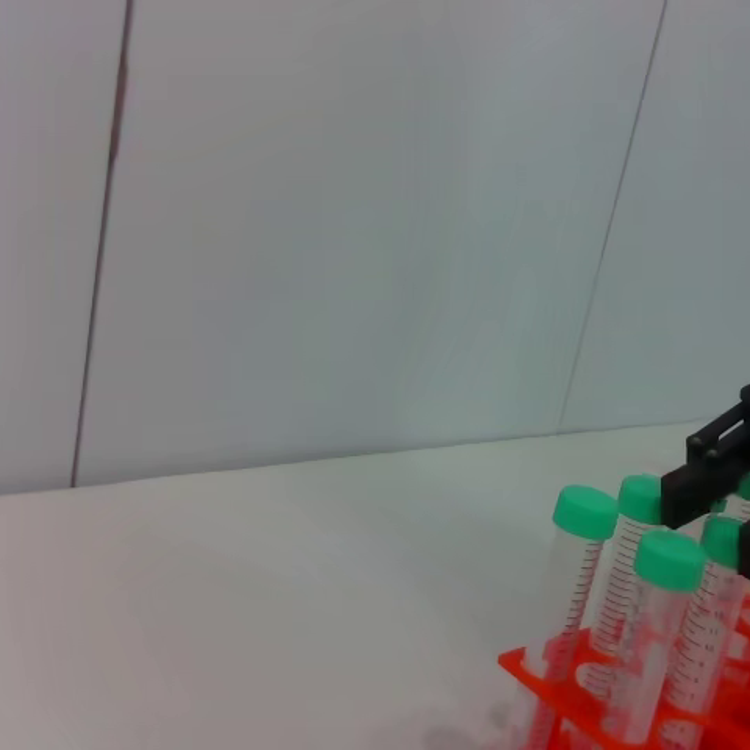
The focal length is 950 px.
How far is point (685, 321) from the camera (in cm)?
82.1
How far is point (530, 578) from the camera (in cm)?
51.8
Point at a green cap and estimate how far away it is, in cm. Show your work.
Pixel: (583, 508)
Edges: (558, 503), (616, 522)
Span in the image = sqrt((616 - 558)**2 + (522 - 503)**2) = 61 px
Real span ~ 2.0 cm
Distance from the camera = focal length * real span / span in the image = 950 * 2.0 / 61 = 31.1 cm
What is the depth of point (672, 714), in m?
0.324
